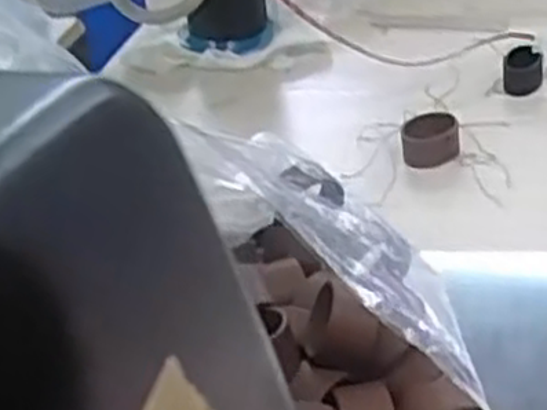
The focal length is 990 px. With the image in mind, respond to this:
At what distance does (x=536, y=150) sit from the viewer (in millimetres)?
543

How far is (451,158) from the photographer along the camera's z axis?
0.538m

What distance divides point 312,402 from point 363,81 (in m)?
0.330

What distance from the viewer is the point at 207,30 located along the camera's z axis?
69.2cm

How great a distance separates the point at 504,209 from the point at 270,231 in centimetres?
13.4

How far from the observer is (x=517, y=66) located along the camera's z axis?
1.968ft

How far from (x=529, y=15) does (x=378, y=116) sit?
0.159 meters

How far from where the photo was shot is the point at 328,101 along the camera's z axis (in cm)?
63.6

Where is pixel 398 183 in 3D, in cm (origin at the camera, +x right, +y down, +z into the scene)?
(6.7, -1.1, 52.9)

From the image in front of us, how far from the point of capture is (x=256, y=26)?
711 millimetres

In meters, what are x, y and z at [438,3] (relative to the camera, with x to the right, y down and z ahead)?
(0.119, -0.147, 0.703)

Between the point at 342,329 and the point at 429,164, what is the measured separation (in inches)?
7.87

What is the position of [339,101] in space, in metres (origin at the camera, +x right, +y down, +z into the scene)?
(0.042, -0.067, 0.634)

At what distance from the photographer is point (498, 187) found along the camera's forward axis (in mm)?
511

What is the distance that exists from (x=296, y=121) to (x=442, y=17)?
155 millimetres

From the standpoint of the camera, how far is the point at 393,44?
2.308ft

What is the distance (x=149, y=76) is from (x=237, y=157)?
26.4cm

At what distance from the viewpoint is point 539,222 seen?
480 millimetres
